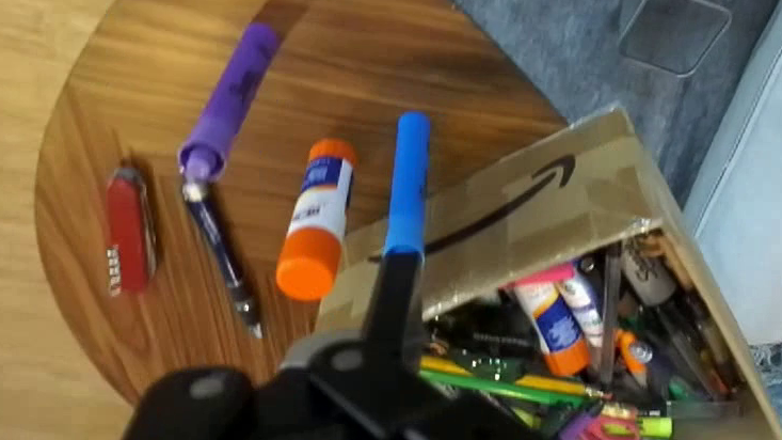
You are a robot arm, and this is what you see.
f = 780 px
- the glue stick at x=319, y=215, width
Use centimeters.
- 2.6 centimeters
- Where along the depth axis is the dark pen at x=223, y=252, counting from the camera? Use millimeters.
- 472 millimeters
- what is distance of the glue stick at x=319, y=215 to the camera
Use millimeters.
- 371 millimeters
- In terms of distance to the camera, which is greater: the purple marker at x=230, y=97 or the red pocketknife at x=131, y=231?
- the red pocketknife
